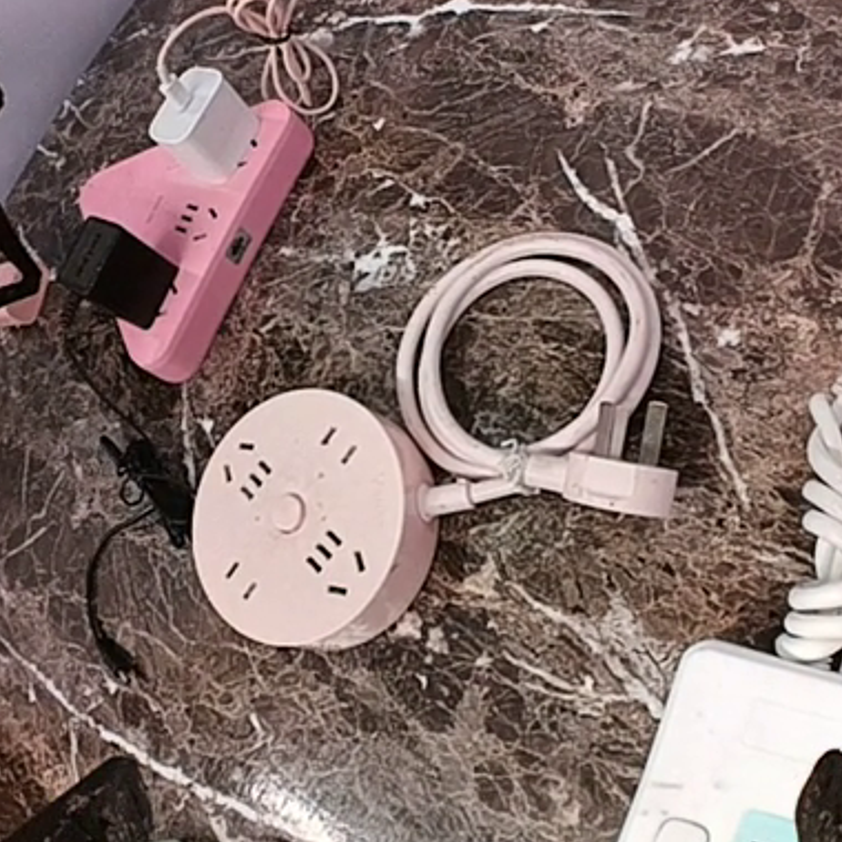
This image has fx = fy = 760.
### If the image is revealed gradually from the bottom up, which of the black adapter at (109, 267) or the white plug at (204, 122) appears first?
the black adapter

### Say someone nudges the black adapter straight toward the middle of the picture. Would it slide right or left?
right

### Relative to the white plug, is a leftward gripper move in the camera view a move away from or toward it?
toward

